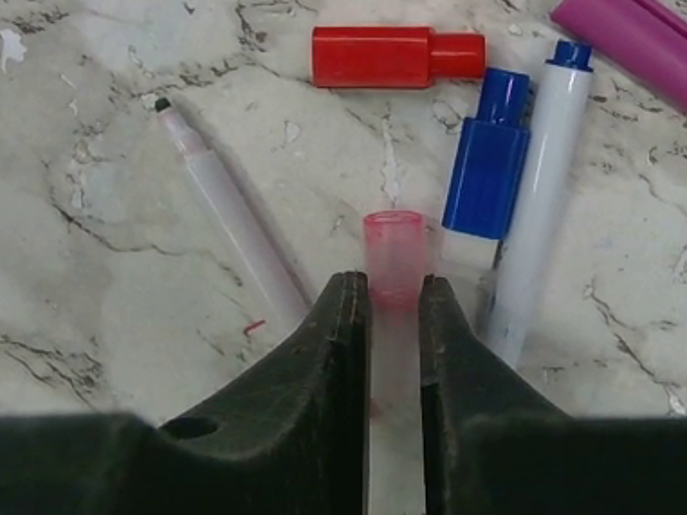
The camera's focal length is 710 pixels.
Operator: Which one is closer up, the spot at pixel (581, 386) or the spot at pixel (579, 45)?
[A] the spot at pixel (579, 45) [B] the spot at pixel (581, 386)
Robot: [A]
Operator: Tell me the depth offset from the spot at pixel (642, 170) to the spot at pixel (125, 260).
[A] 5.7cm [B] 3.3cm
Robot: [B]
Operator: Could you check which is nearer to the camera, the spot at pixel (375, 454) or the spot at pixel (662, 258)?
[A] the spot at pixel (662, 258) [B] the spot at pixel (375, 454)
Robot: [A]
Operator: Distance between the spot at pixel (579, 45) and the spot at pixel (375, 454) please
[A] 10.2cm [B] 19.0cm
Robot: [A]
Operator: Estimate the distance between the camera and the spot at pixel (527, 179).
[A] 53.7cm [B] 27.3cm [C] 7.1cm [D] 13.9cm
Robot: [D]
